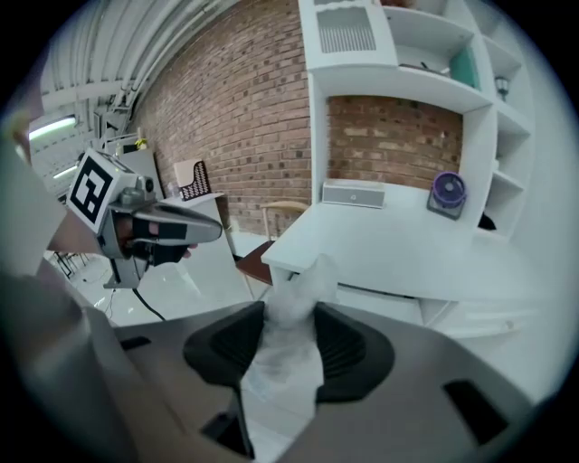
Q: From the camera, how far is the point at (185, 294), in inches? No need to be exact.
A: 39
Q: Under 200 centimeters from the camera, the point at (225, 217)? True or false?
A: True
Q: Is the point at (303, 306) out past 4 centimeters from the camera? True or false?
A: True
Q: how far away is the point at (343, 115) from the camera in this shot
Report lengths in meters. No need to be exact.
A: 0.51
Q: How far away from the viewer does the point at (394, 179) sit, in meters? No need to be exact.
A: 0.56
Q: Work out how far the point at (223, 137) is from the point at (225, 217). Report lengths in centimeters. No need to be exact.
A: 65
